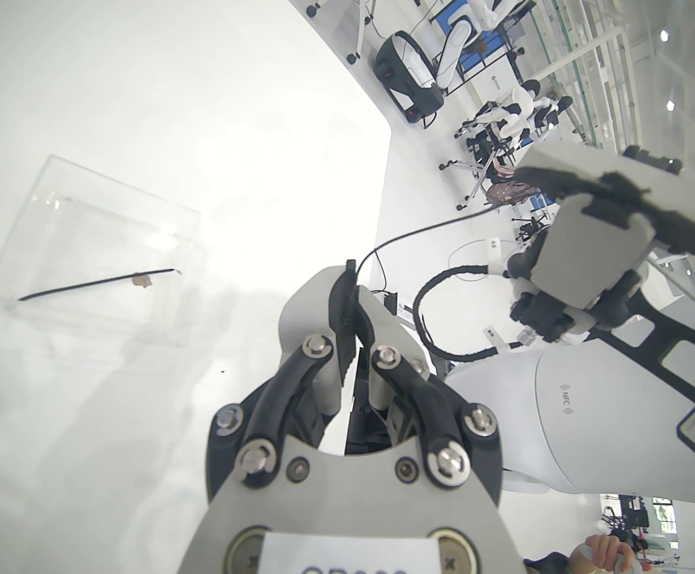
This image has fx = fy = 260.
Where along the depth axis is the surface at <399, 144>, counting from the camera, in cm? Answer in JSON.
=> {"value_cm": 224.9}
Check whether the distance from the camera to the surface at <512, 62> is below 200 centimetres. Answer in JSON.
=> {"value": false}
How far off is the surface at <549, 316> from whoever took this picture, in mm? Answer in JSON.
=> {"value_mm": 101}
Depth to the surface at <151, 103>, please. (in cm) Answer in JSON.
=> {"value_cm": 23.0}
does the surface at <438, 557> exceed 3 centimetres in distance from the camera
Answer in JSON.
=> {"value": true}
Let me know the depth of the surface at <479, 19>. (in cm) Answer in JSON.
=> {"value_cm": 172.5}
